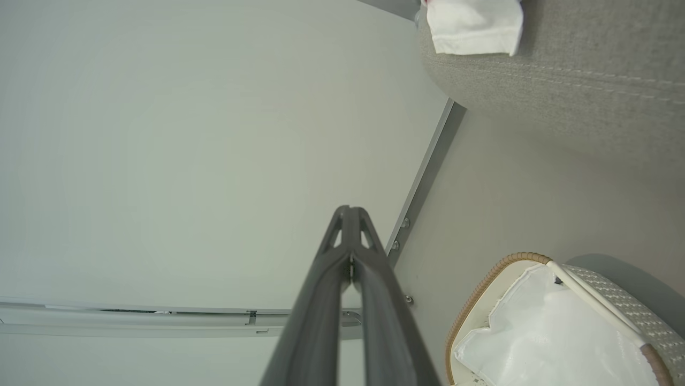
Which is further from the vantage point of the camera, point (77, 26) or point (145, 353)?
point (145, 353)

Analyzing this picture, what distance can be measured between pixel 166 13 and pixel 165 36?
4.3 centimetres

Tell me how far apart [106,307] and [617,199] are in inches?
52.59

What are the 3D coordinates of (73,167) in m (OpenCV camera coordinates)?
(-0.647, -0.109, 0.590)

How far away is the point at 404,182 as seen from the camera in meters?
0.77

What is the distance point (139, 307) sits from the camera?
2.801 ft

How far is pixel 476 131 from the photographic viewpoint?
2.388ft

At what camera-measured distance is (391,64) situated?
609 millimetres

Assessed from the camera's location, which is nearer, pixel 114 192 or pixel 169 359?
pixel 114 192

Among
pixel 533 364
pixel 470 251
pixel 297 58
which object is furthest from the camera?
pixel 470 251

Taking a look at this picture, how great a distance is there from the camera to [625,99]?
0.14 metres

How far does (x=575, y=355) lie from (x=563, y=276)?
0.543ft

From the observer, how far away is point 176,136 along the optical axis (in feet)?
2.02

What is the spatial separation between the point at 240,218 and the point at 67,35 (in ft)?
1.72

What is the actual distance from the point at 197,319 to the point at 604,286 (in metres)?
1.04

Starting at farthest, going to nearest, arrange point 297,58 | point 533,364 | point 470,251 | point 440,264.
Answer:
1. point 440,264
2. point 470,251
3. point 297,58
4. point 533,364

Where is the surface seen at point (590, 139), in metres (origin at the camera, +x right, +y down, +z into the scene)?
(0.182, -0.055, 0.186)

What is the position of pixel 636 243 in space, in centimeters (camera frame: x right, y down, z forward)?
(43.2, 4.5, 36.3)

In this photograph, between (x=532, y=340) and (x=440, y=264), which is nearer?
(x=532, y=340)

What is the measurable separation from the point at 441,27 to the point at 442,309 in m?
0.70

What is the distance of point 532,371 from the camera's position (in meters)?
0.41

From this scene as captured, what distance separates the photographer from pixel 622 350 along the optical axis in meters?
0.31

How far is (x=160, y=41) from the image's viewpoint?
0.52 metres
